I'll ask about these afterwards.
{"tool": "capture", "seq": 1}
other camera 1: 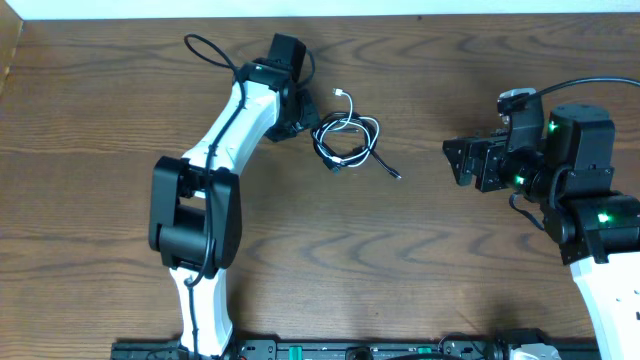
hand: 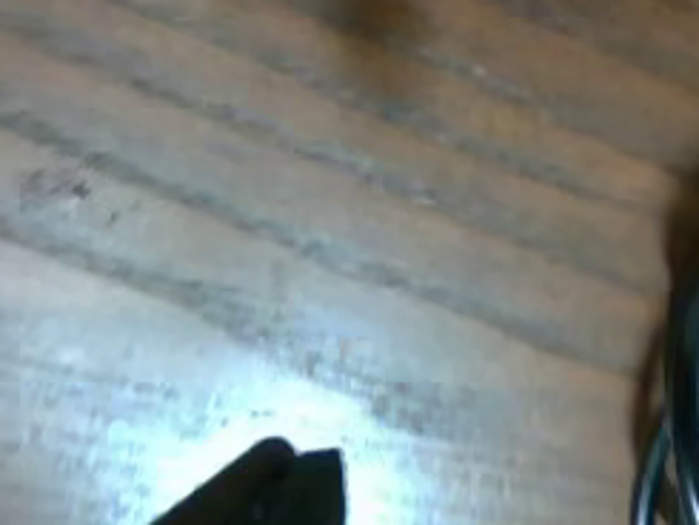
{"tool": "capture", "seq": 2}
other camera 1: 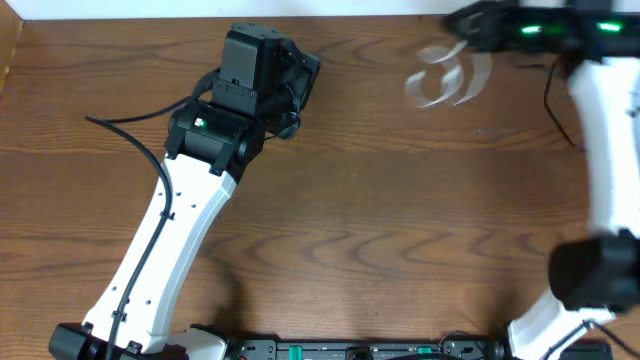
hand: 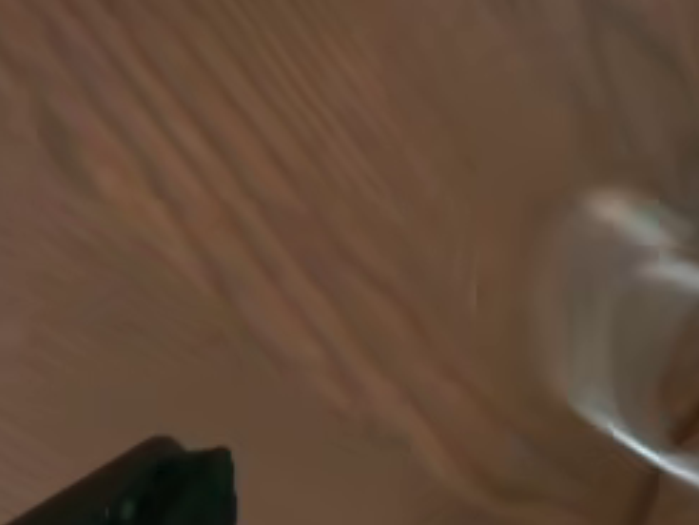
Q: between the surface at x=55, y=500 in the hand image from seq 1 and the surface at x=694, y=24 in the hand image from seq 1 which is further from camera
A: The surface at x=55, y=500 in the hand image from seq 1.
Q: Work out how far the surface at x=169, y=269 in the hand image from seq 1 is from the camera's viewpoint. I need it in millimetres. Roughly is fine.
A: Roughly 150 mm.
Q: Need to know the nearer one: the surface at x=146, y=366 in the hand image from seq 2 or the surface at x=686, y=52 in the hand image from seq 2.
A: The surface at x=146, y=366 in the hand image from seq 2.
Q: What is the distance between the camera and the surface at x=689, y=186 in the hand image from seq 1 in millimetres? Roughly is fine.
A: Roughly 142 mm.
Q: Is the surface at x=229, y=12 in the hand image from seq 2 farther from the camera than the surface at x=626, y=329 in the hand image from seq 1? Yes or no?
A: Yes.
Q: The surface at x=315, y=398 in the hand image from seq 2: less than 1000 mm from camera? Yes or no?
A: Yes.
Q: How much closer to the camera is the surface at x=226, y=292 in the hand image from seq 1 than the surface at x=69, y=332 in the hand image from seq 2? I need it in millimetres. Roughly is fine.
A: 232 mm.
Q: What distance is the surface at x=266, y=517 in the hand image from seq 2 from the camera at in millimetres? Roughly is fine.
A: Roughly 461 mm.
